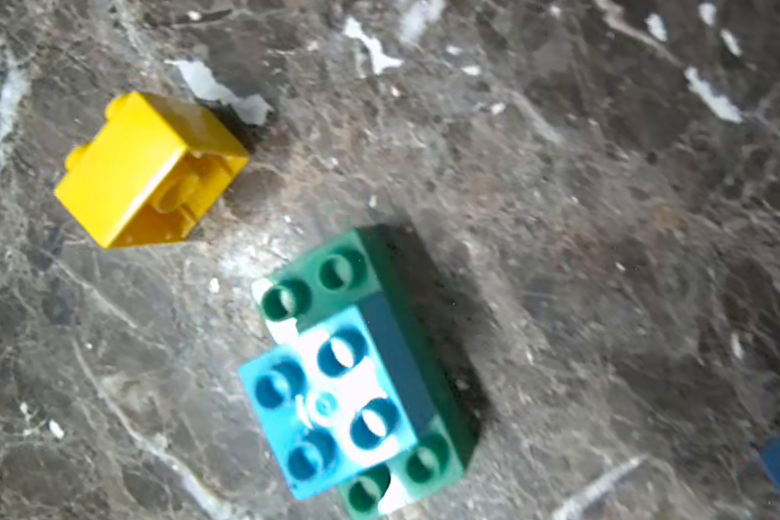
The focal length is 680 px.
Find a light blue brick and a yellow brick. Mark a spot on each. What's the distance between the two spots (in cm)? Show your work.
Light blue brick: pixel (334, 389), depth ≈ 15.1 cm
Yellow brick: pixel (160, 163), depth ≈ 16.0 cm
Gap in the image plane ≈ 6.4 cm
Depth gap = 16.0 - 15.1 = 0.9 cm
Total distance = √(gap in the image plane² + depth gap²) = √(6.4² + 0.9²) = 6.5 cm
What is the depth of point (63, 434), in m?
0.199
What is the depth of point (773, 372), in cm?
17.5
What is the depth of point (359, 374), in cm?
15.0
